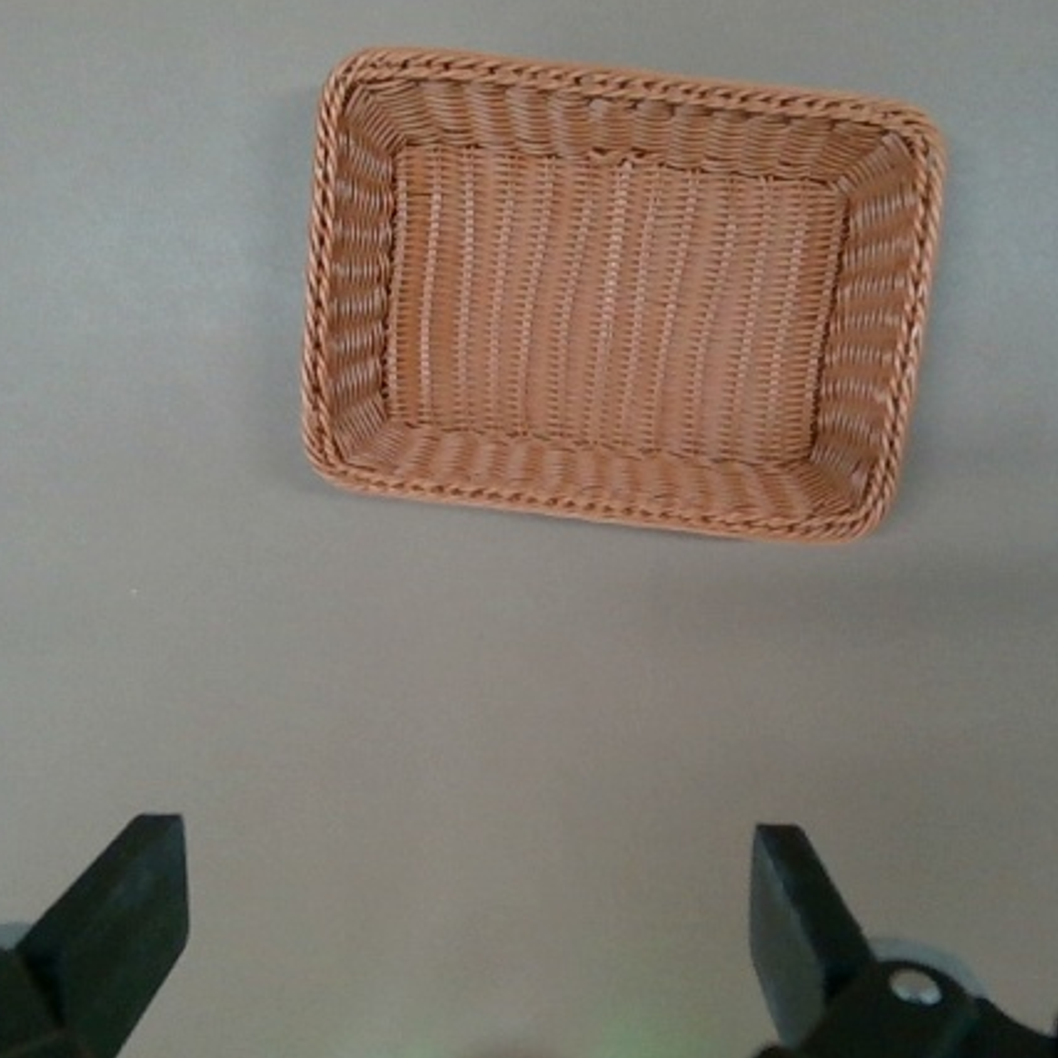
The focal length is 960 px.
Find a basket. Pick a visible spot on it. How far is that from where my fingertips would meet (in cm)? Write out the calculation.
Where the fingertips would meet: at (470, 876), depth ≈ 16.4 cm
Basket: at (613, 293), depth ≈ 59.1 cm
Forward = object depth − fingertip depth = 59.1 − 16.4 = 42.7 cm
Right of the fingertips ≈ 6.1 cm
Down from the fingertips ≈ -19.8 cm
Distance = √(forward² + right² + down²) = √(42.7² + 6.1² + (-19.8)²) = 47.5 cm
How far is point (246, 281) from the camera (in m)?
0.598
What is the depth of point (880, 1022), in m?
0.100
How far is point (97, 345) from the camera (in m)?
0.609
